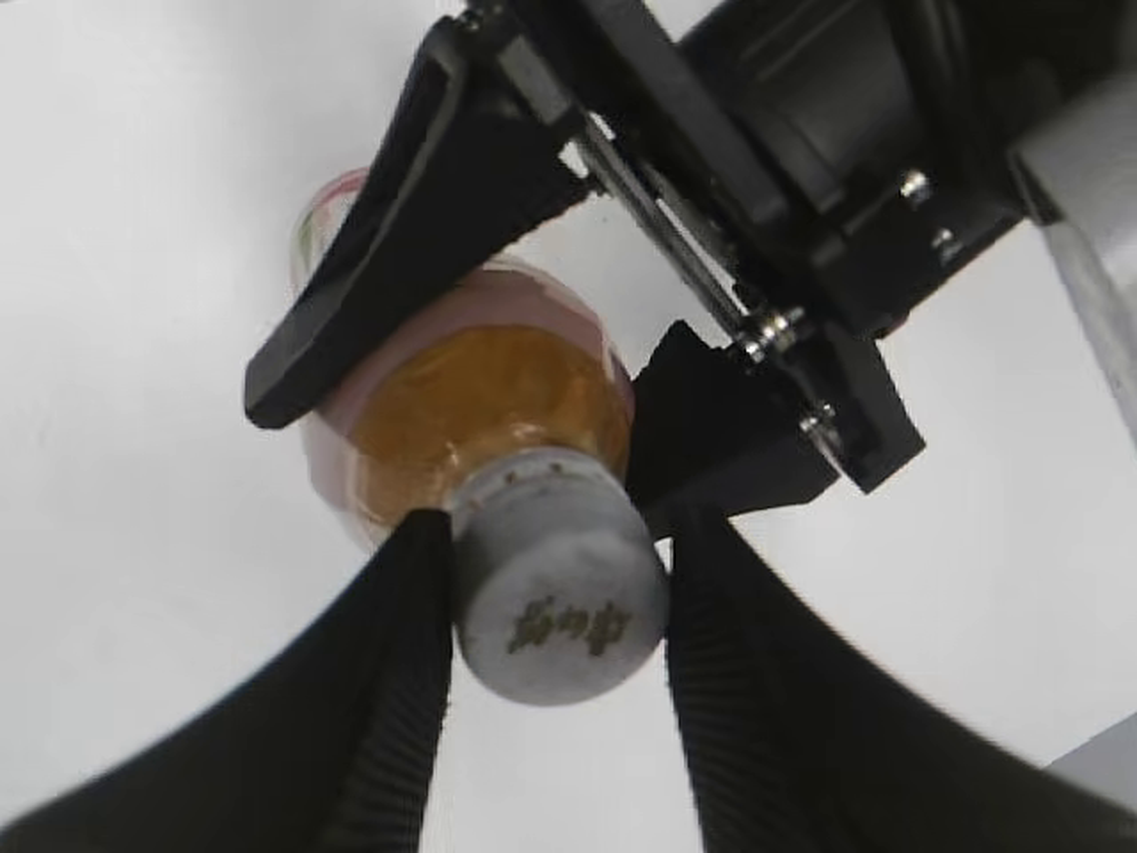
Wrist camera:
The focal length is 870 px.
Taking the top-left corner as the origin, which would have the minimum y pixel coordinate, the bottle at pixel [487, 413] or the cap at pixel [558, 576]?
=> the bottle
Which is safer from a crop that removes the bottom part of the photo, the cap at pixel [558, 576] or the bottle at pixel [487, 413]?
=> the bottle
